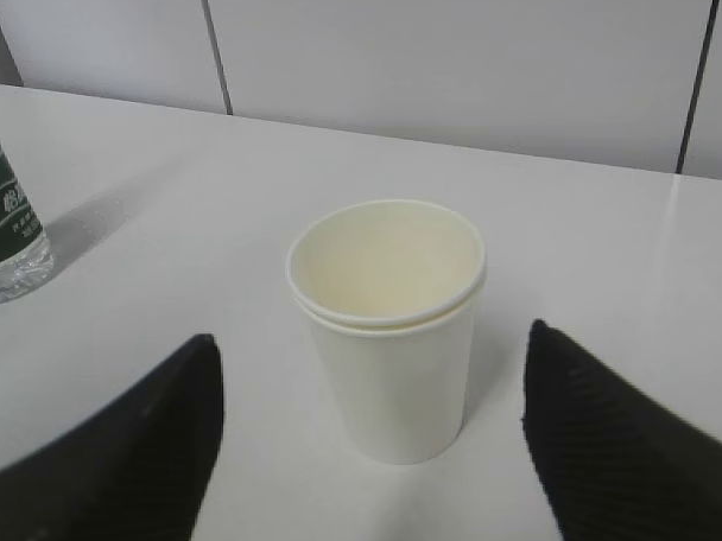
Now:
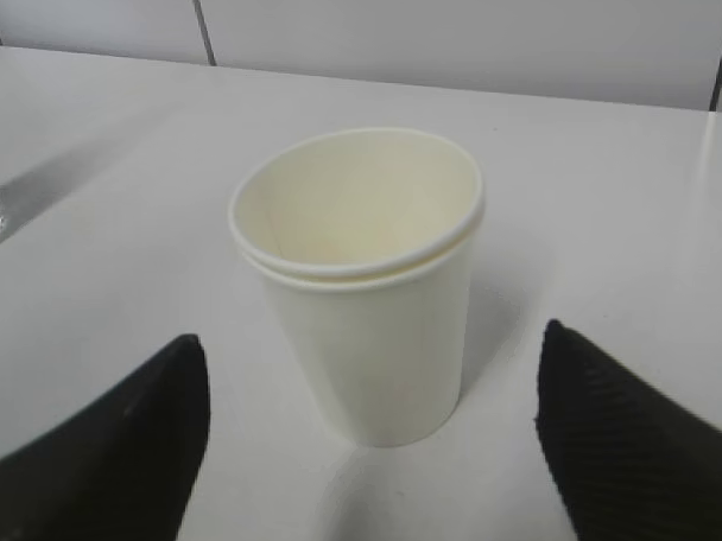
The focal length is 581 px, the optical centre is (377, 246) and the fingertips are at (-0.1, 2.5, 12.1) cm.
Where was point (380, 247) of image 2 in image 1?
[398, 298]
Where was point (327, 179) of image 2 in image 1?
[357, 240]
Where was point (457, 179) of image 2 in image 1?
[465, 244]
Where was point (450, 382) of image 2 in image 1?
[454, 413]
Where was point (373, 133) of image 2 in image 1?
[396, 203]
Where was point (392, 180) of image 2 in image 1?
[409, 243]
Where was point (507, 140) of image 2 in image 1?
[502, 197]
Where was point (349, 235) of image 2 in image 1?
[372, 287]
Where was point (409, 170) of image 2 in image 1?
[424, 235]
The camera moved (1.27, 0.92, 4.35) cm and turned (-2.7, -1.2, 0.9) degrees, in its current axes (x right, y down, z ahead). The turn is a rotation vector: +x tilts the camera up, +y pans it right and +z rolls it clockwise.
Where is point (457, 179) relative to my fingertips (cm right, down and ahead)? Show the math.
In image 1: (465, 244)
Lens distortion: small
Corrected for the turn = (465, 244) rotated by (2.7, 1.2, -0.9) degrees = (477, 215)
Shift in y = 215 - 179 = 36 px
Pixels from centre = 215 - 246 = -31 px
Depth = (focal length × move down - pixels from centre × move ahead) / shift = (581 × 0.92 - (-31) × 4.35) / 36 = (534.52 - (-134.85)) / 36 = 669.37 / 36 = 18.6 cm
Right of the camera = (x - centre x) × depth / focal length = (457 - 377) × 18.6 / 581 = 2.6 cm
Down from the camera = (y - centre y) × depth / focal length = (179 - 246) × 18.6 / 581 = -2.1 cm
From the fingertips = (right, down, depth) - fingertips = (2.6, -2.1, 18.6) - (-0.1, 2.5, 12.1) = (2.7, -4.6, 6.5) cm
Between the fingers? no
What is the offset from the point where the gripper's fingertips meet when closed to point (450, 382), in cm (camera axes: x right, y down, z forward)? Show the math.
In image 1: (454, 413)
Lens distortion: small
Corrected for the turn = (454, 413) rotated by (2.7, 1.2, -0.9) degrees = (468, 383)
Shift in x = 468 - 450 = 18 px
Pixels from centre = 468 - 377 = 91 px
Depth = (focal length × move right - pixels from centre × move ahead) / shift = (581 × 1.27 - 91 × 4.35) / 18 = (737.87 - 395.85) / 18 = 342.02 / 18 = 19.0 cm
Right of the camera = (x - centre x) × depth / focal length = (450 - 377) × 19.0 / 581 = 2.4 cm
Down from the camera = (y - centre y) × depth / focal length = (382 - 246) × 19.0 / 581 = 4.4 cm
From the fingertips = (right, down, depth) - fingertips = (2.4, 4.4, 19.0) - (-0.1, 2.5, 12.1) = (2.5, 1.9, 6.9) cm
Between the fingers? no
